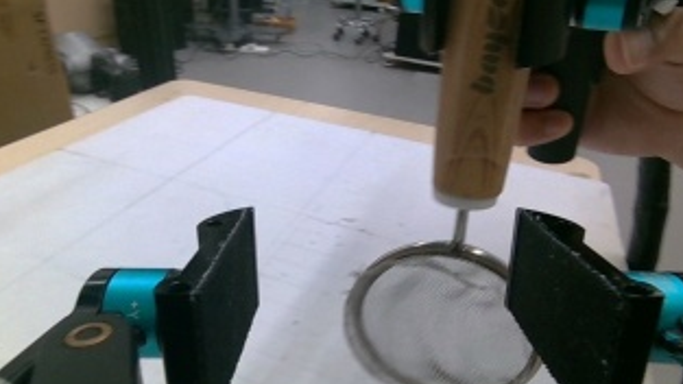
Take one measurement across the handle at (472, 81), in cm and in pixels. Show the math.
Real size ≈ 2.1 cm
Endpoints: (443, 78), (523, 87)
Size in the image = √((523 − 443)² + (87 − 78)²) = 81 px
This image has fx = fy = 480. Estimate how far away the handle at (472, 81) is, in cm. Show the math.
Depth = focal length × real size ÷ size in the image = 480 × 2.1 ÷ 81 = 12.4 cm
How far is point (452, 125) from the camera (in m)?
0.132
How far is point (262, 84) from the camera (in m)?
2.772
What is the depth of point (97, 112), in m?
0.552
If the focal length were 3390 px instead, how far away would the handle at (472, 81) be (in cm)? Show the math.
Depth = focal length × real size ÷ size in the image = 3390 × 2.1 ÷ 81 = 87.9 cm
